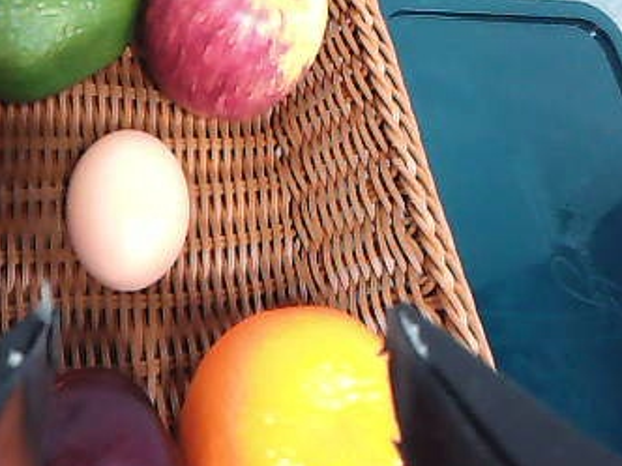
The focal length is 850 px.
Which way the avocado moves to reach the apple, left or right in the image: right.
The apple sits, compared with the egg, to the right in the photo.
Considering only the image's vertical axis, the way the apple lies from the egg is up.
Sliding the egg over to the avocado would move it in the image in this vertical direction: up.
